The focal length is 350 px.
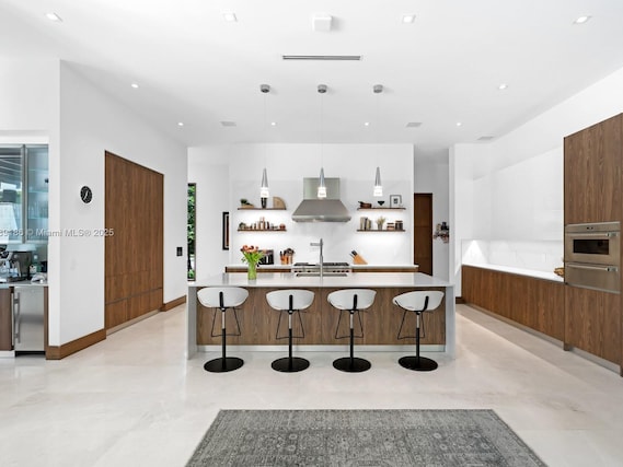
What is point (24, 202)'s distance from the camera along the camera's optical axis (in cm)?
402

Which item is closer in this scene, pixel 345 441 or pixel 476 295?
pixel 345 441

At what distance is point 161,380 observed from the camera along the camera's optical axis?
10.9 ft

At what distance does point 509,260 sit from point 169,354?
18.3 feet

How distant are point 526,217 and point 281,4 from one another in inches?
174

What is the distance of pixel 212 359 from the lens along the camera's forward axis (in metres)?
3.84

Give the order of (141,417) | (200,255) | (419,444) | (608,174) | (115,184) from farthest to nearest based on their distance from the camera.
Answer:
(200,255)
(115,184)
(608,174)
(141,417)
(419,444)

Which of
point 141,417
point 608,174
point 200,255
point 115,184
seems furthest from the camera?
point 200,255

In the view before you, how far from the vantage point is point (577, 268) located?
3.70 metres

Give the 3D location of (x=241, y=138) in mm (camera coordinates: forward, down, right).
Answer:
(6511, -1777, -1296)

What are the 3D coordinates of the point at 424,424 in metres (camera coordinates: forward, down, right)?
(2.44, 1.37, 0.81)

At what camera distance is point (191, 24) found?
3.04 m

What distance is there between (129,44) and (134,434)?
338cm

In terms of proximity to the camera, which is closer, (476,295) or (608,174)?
(608,174)

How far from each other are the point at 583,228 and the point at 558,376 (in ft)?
5.17

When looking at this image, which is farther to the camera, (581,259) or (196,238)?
(196,238)

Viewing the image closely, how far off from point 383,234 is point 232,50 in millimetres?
4308

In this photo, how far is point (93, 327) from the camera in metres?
4.39

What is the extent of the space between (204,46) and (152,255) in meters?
3.70

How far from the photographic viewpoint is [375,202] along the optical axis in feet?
22.1

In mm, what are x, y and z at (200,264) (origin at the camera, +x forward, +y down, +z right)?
(8672, 758, -2720)

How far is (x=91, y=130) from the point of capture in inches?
172

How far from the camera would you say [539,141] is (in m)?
5.10
